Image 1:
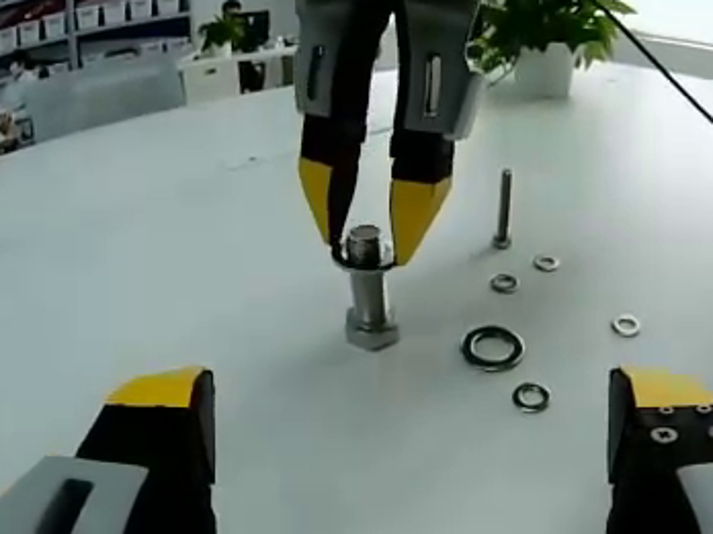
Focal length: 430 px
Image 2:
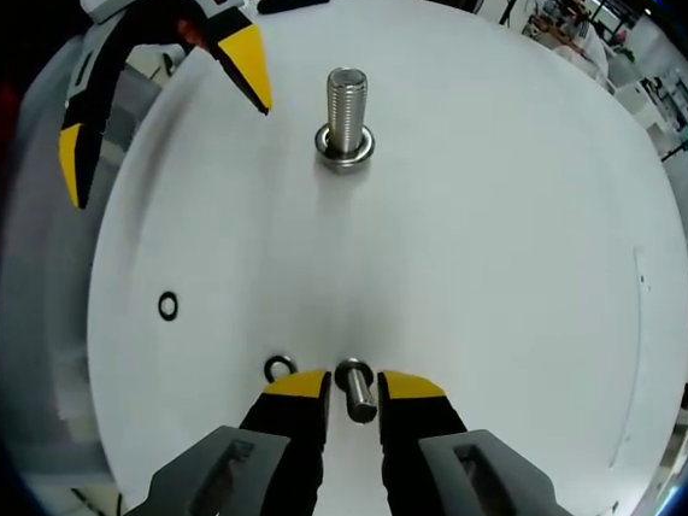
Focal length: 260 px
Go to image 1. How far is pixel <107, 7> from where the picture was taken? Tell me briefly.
Depth: 3.845 meters.
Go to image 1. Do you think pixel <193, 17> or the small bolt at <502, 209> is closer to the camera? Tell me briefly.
Should be the small bolt at <502, 209>.
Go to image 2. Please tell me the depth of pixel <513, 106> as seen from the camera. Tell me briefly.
About 0.187 meters.
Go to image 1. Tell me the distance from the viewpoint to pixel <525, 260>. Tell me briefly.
Depth: 0.306 meters.
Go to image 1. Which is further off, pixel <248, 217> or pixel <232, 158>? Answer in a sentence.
The more distant is pixel <232, 158>.
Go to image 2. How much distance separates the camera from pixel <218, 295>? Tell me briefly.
Looks like 0.139 meters.
